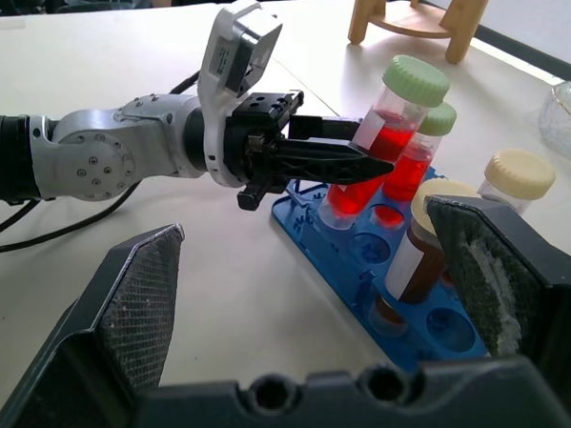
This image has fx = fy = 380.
<question>If I drew a straight line from the point at (x=136, y=83) to the rack @ (x=354, y=269), how long would it be, in cm?</question>
<answer>about 36.0 cm</answer>
<question>What is the depth value of the rack @ (x=354, y=269), in cm?</question>
<answer>about 24.8 cm</answer>
<question>Is the point at (x=422, y=128) in front of the point at (x=529, y=91), as seen from the camera?</question>
<answer>yes</answer>
<question>The point at (x=245, y=369) and the point at (x=459, y=61): which is further from the camera?</question>
<answer>the point at (x=459, y=61)</answer>
